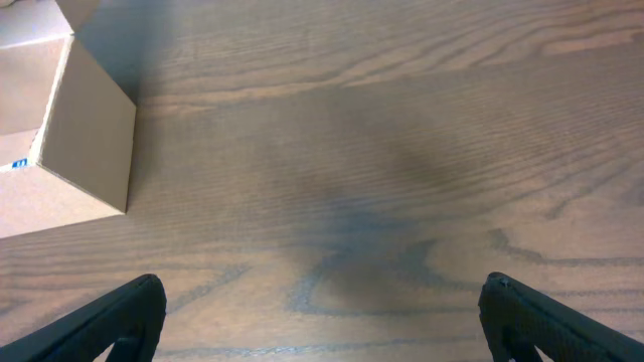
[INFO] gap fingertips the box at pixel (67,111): 10.6 in
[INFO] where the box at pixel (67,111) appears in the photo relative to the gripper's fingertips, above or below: above
